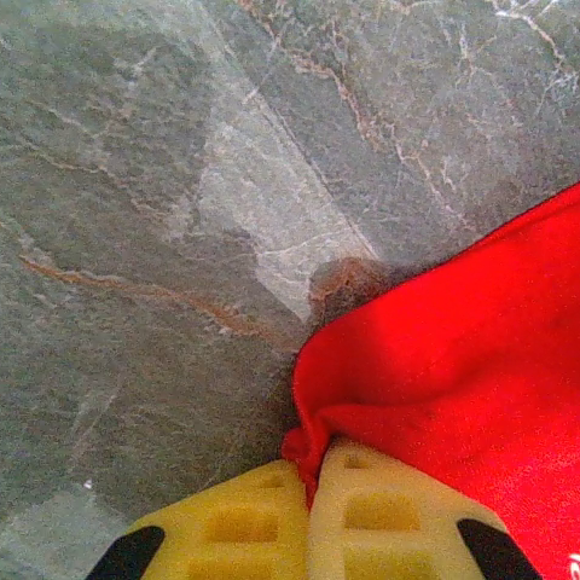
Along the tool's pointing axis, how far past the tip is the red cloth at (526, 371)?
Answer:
0.010 meters.
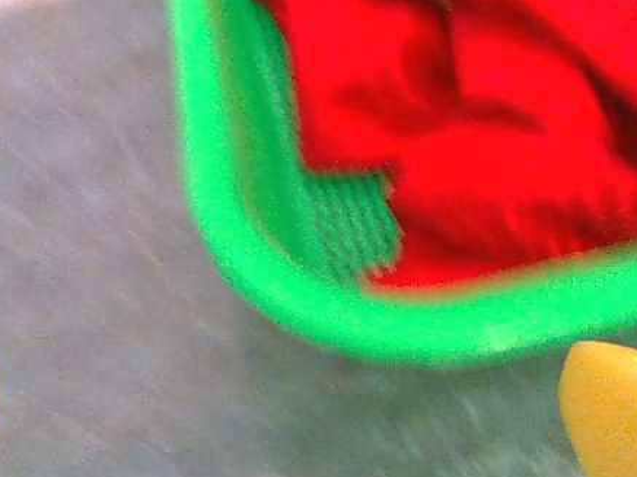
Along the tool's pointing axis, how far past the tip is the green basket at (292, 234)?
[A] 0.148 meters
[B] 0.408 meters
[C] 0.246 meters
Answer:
A
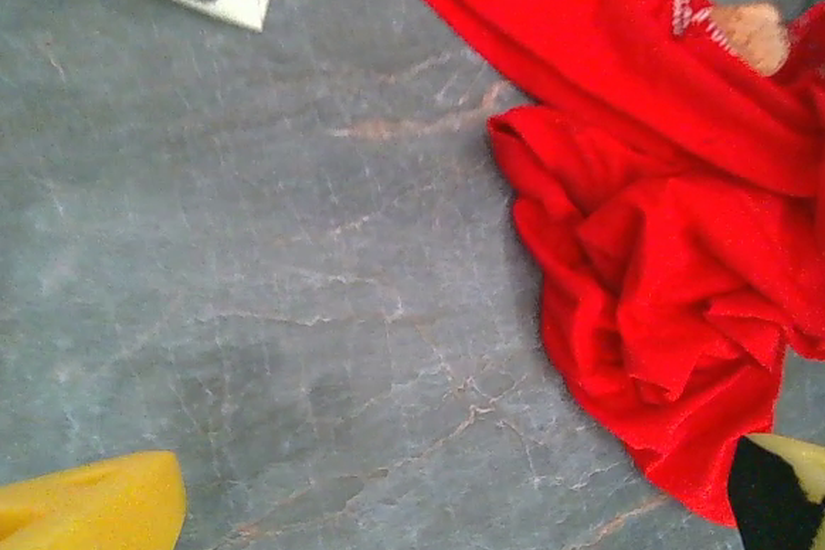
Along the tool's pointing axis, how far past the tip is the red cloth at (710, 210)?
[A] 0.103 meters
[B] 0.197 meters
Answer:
B
